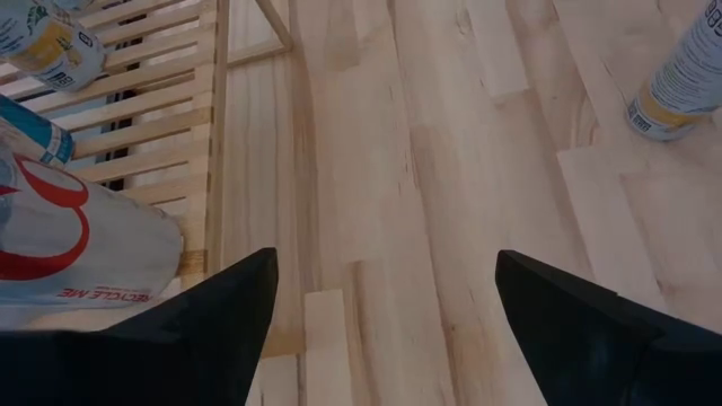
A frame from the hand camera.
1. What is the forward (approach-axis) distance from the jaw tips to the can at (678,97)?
0.208 meters.
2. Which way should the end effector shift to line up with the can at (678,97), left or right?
Right.
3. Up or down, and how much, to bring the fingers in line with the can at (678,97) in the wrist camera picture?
Up by 0.039 meters.
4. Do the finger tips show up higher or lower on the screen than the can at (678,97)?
Lower.
